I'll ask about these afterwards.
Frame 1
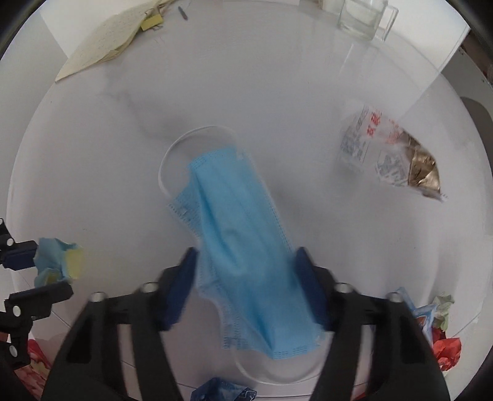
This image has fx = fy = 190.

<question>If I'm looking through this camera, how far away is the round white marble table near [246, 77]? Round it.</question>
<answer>Roughly 0.17 m.</answer>
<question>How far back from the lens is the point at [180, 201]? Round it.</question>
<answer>Roughly 0.14 m.</answer>
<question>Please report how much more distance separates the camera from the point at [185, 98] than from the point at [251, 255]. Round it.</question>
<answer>Roughly 0.06 m.</answer>
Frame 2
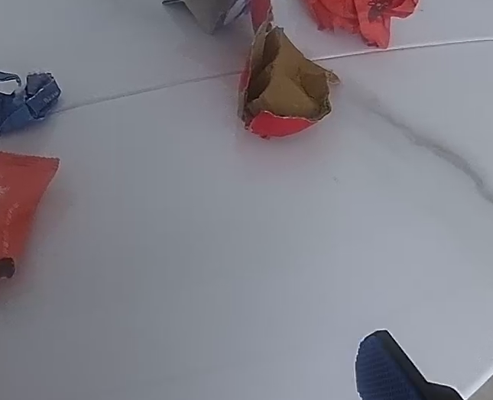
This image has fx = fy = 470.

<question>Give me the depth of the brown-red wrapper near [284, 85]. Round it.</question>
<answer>Roughly 0.25 m.</answer>
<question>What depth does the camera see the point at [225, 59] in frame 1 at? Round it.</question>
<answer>Roughly 0.18 m.</answer>
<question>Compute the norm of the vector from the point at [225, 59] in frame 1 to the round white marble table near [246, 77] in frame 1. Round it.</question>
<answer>Roughly 0.05 m.</answer>
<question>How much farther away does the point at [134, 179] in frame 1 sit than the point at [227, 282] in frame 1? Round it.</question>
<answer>Roughly 0.04 m.</answer>
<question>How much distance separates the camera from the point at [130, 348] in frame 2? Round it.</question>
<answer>Roughly 0.20 m.</answer>
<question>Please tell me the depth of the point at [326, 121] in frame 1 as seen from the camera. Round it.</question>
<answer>Roughly 0.16 m.</answer>
